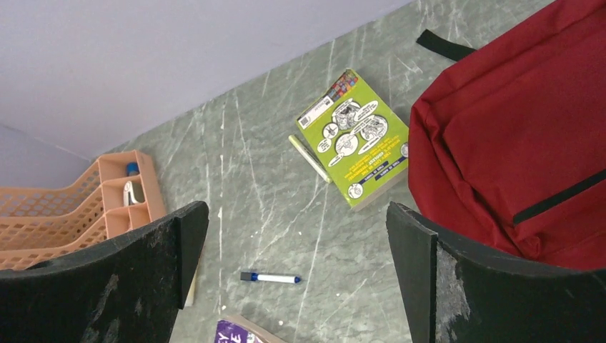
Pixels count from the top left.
To come at the green booklet from its side facing the gripper, should you approach it from its right or left, in the camera's view? Left.
From the camera's perspective, if the gripper moves sideways to knock the green booklet aside, is the gripper side farthest from the green booklet its left or right? Left.
